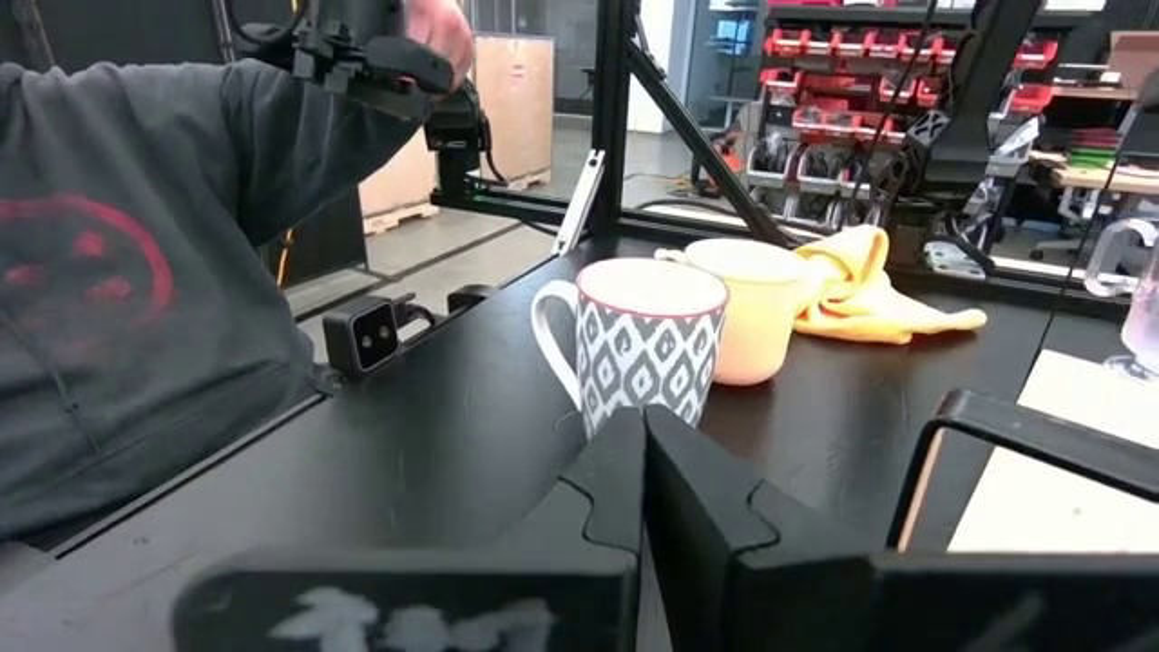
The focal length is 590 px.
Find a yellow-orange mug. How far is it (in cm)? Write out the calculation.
Pixel: (763, 272)
Edges: (720, 239), (780, 367)
Size in pixels = √((780 - 720)² + (367 - 239)²) = 141 px
Real size ≈ 10.5 cm
Distance = focal length · real size / size in pixels = 590 · 10.5 / 141 = 43.9 cm
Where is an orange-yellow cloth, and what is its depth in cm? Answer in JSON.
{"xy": [859, 310], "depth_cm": 53.0}
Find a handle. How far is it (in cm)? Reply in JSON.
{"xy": [562, 290], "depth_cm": 33.5}
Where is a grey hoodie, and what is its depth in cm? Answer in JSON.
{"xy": [171, 162], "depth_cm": 46.2}
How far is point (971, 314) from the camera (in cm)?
53.4
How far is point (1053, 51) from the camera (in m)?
1.721
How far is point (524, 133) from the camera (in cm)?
371.9
